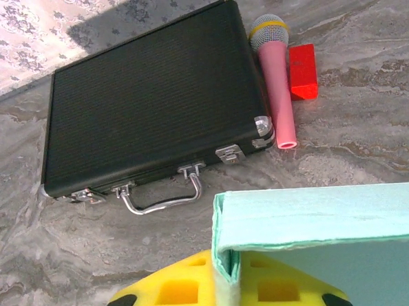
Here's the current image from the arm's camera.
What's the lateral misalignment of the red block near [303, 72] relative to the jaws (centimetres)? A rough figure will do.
9 centimetres right

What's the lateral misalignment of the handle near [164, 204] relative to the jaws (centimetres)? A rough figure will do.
8 centimetres left

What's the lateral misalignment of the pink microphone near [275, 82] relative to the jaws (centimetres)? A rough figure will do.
6 centimetres right

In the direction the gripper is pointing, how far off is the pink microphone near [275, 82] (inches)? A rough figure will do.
10 inches

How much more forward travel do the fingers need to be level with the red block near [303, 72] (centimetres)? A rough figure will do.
27 centimetres

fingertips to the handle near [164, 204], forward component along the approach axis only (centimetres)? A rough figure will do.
21 centimetres

